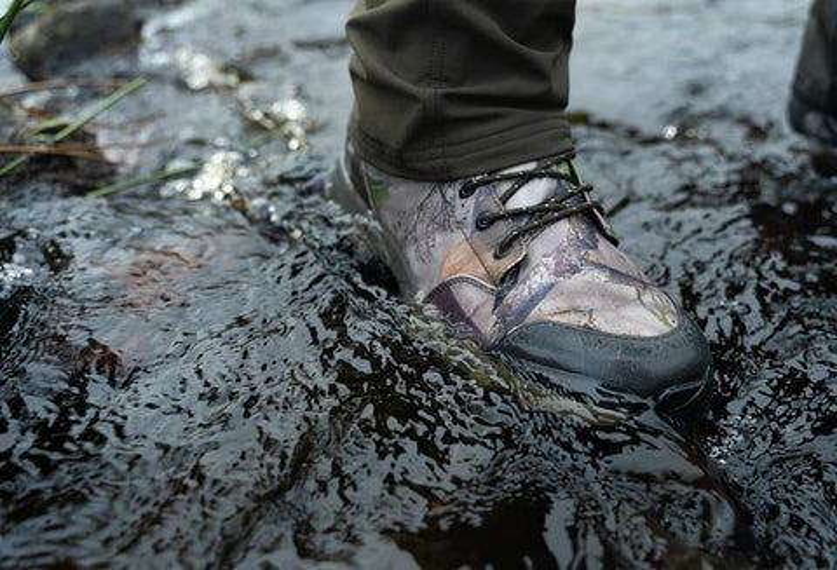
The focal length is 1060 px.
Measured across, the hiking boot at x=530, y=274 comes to 11.9 cm.
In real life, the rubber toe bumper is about 12.0 cm long.
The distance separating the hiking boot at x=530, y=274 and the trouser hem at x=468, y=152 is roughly 9.9 cm.
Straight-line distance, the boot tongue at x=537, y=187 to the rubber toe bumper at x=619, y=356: 14.4 cm.
